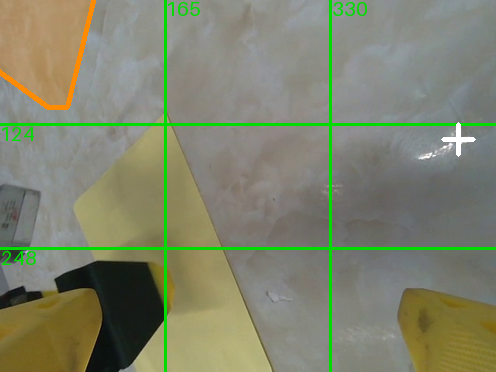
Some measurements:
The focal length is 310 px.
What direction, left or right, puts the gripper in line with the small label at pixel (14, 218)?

left

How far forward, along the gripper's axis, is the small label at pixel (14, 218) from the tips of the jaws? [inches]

3.6

